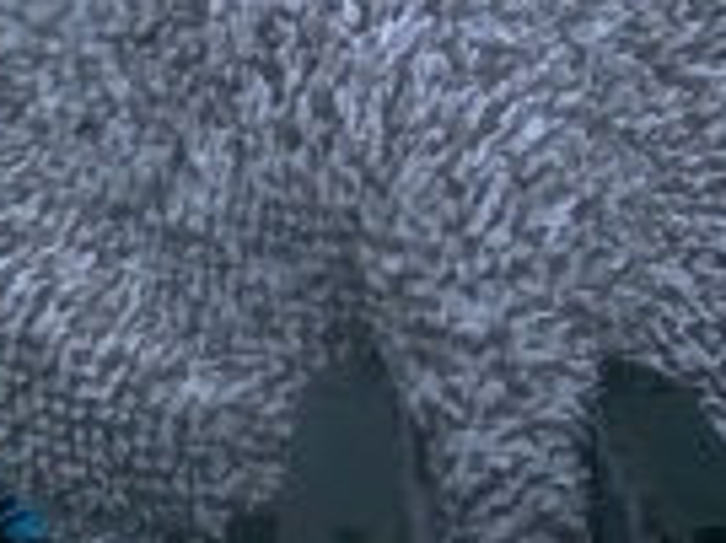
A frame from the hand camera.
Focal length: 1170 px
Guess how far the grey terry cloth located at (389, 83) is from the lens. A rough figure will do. 10 centimeters
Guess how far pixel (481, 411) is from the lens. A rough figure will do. 10 centimeters
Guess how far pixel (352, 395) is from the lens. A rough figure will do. 9 centimeters
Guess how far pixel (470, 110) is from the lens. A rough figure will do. 10 centimeters
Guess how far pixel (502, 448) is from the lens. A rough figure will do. 9 centimeters
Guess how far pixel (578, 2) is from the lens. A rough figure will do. 11 centimeters
